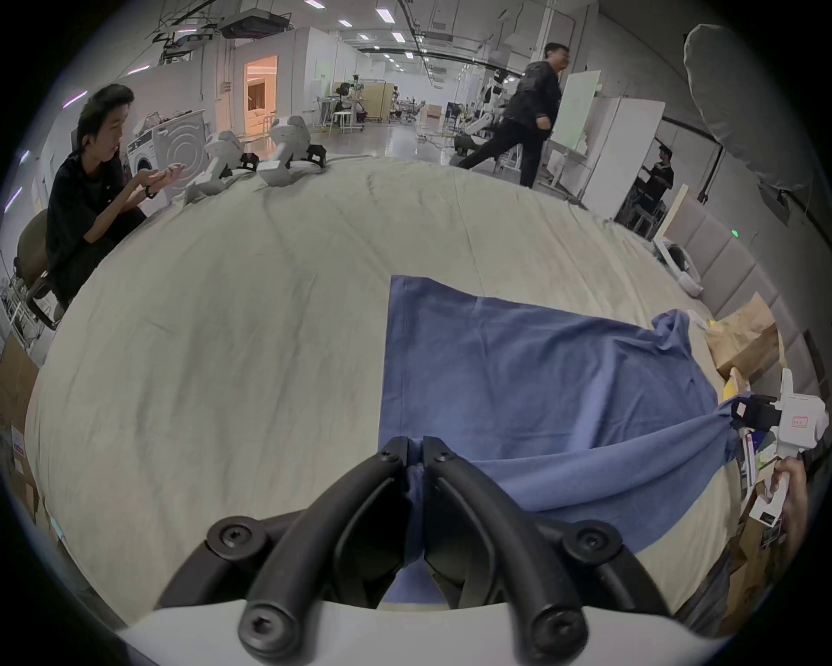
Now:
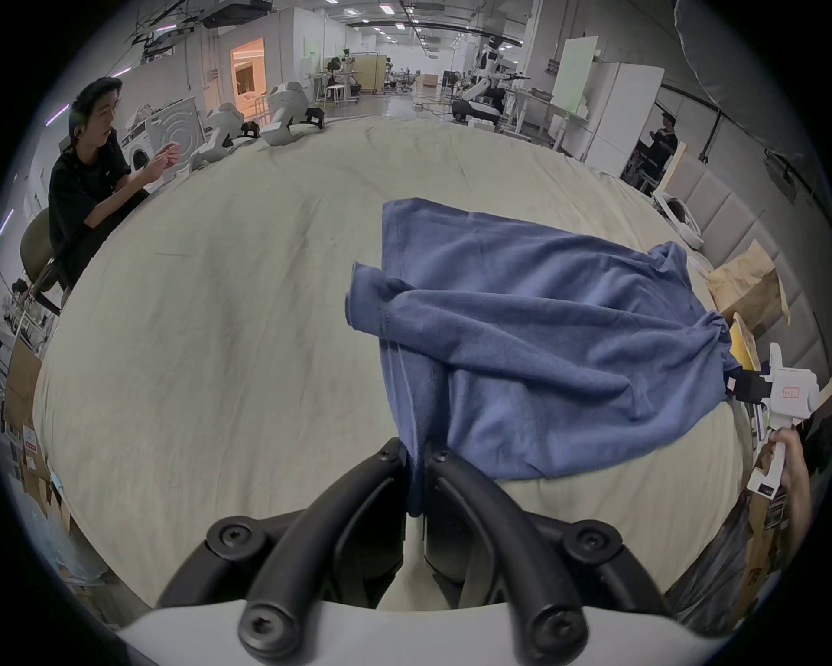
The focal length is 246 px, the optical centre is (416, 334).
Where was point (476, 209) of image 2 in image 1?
[484, 294]
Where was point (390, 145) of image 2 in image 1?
[392, 199]
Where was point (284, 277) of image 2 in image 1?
[273, 389]
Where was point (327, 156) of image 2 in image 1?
[325, 210]
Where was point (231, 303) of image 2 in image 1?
[219, 412]
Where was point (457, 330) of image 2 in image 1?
hidden
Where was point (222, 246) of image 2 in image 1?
[206, 326]
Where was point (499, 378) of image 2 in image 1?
hidden
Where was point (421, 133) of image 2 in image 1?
[425, 182]
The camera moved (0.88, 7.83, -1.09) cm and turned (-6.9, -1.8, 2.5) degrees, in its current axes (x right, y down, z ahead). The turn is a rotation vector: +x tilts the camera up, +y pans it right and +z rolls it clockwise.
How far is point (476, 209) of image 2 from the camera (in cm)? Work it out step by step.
Match in image 1: (484, 294)
Lens distortion: too large to triangulate
Estimated depth: about 28.7 cm
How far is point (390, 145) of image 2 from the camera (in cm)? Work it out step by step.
Match in image 1: (392, 199)
Lens distortion: too large to triangulate
Estimated depth: about 41.3 cm
